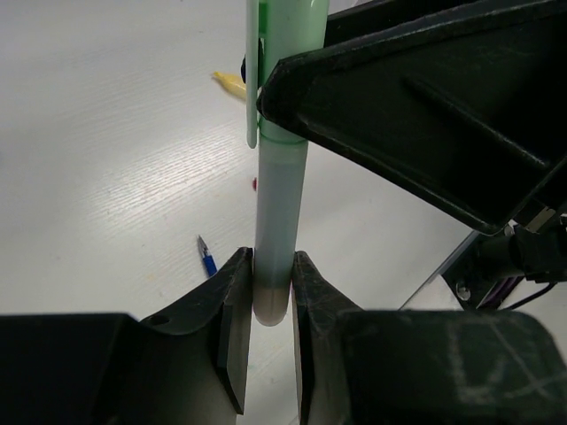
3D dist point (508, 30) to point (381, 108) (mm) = 32
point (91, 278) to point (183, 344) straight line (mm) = 328
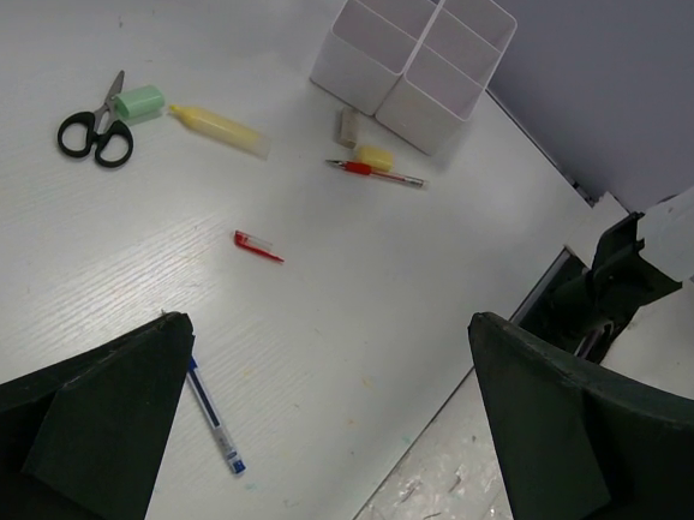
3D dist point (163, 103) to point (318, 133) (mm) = 167
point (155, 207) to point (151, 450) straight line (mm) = 322
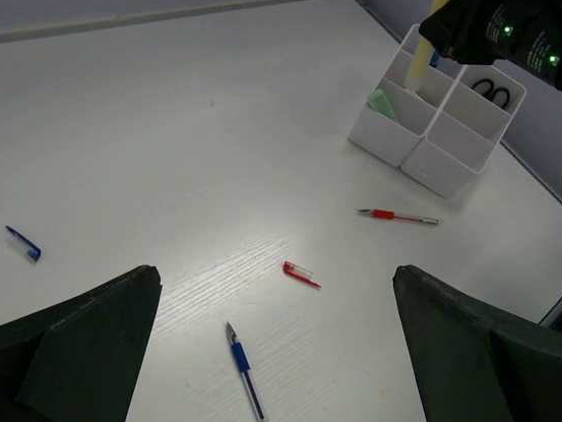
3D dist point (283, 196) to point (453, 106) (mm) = 297
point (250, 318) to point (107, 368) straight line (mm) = 318
